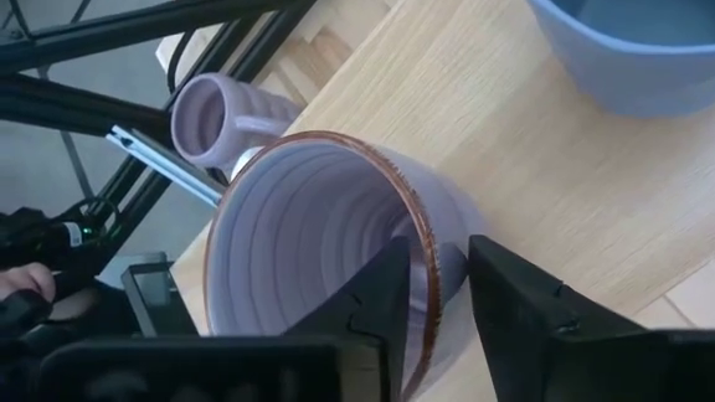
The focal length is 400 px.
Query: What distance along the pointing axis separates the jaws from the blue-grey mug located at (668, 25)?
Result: 8.6cm
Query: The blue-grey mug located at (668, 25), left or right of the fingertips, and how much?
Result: Right by 10.4cm
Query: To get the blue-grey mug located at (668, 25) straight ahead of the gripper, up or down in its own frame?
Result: Up
